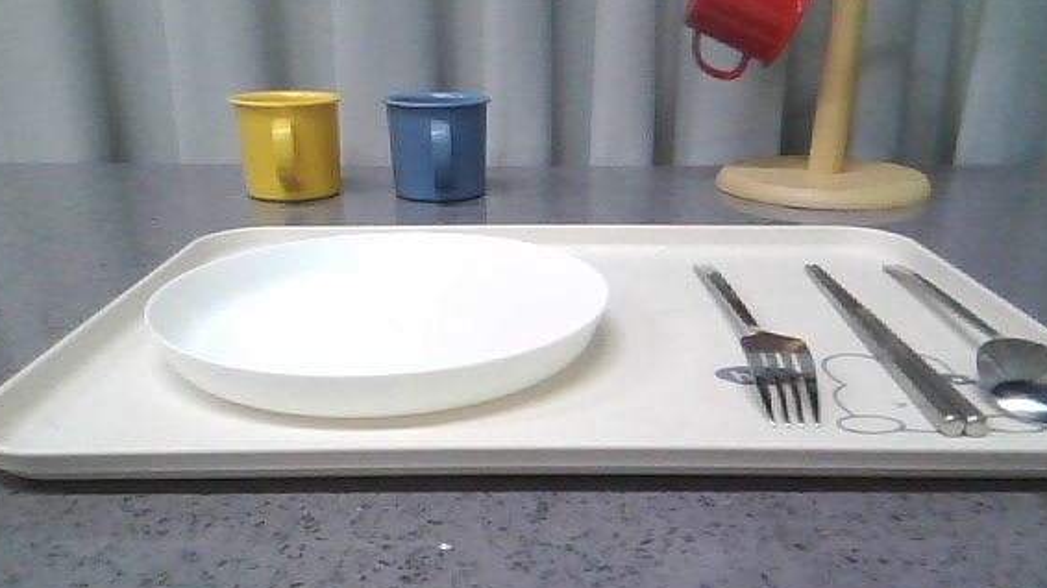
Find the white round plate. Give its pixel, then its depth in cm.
(243, 313), 40.8 cm
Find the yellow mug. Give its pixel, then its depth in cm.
(289, 137), 60.6 cm
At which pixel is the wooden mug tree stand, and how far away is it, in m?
(825, 182), 0.662 m
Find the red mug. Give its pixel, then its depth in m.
(755, 8), 0.605 m
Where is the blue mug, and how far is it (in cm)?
(439, 135), 60.5 cm
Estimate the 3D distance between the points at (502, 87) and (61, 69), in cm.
36.2
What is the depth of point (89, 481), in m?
0.27
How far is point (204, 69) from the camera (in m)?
0.74
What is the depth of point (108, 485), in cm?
27.3
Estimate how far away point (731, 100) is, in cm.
75.5
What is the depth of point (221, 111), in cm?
75.7
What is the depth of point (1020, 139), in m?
0.78
